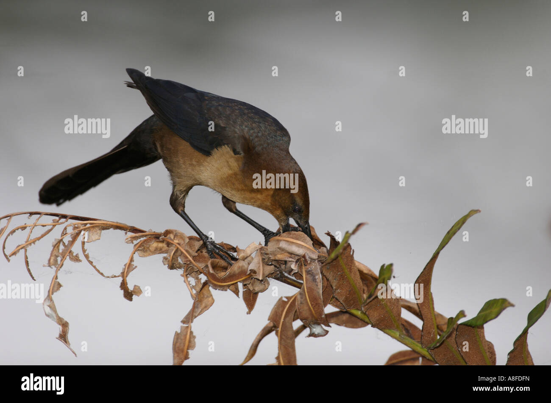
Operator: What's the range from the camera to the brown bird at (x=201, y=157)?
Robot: 24.9 inches
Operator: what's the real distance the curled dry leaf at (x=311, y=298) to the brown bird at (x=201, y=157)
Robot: 8.2 inches
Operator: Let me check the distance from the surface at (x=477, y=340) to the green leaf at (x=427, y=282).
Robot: 2.3 inches
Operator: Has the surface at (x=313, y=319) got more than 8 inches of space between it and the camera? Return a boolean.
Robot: true
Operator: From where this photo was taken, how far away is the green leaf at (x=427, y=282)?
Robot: 19.7 inches
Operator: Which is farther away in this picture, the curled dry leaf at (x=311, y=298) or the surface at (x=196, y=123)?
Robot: the surface at (x=196, y=123)
